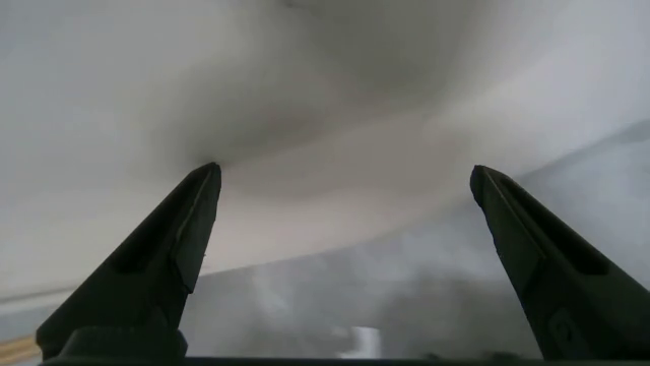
Tell me the distance between the camera and the surface at column 506, row 300. Report lengths in mm.
600
Would you say the surface at column 631, row 218 is behind the surface at column 502, row 311, depth-wise, from the camera's view?
no
Estimate the true distance between the surface at column 631, row 218 and the surface at column 502, row 311. Report lengths in mm.
252
